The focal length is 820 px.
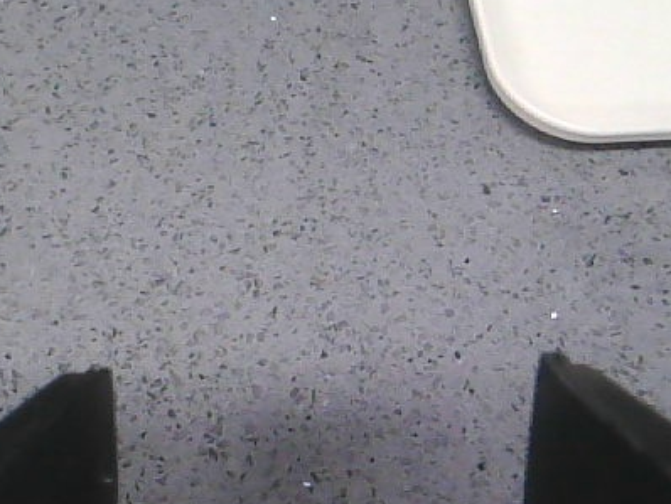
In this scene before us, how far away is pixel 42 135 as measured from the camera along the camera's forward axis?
0.27 metres

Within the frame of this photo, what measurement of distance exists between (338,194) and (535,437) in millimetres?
162

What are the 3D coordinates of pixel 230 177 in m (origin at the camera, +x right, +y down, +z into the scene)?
(-0.034, -0.024, 0.267)

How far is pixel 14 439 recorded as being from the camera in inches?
3.52

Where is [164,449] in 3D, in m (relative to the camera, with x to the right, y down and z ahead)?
(-0.047, 0.054, 0.229)

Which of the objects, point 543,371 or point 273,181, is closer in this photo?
point 543,371

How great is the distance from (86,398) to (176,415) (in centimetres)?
13.2

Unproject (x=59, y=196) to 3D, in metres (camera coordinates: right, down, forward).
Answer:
(-0.086, -0.017, 0.257)

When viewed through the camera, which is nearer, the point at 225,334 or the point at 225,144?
the point at 225,334

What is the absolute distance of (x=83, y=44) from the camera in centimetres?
28.2

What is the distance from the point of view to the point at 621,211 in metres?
0.28

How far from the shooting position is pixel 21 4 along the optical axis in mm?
287

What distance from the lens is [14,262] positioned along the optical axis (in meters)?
0.25

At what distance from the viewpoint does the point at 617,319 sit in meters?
0.26

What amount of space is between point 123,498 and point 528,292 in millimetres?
134

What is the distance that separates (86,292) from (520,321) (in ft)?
0.43

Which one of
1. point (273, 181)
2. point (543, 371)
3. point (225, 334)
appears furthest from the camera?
point (273, 181)

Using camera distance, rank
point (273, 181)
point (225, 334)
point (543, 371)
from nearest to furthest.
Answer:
point (543, 371), point (225, 334), point (273, 181)

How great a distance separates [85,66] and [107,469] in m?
0.20

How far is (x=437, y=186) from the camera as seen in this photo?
0.27 metres

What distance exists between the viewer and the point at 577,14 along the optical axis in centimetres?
31.3

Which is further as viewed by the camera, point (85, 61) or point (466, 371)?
point (85, 61)

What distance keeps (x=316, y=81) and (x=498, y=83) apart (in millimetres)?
63
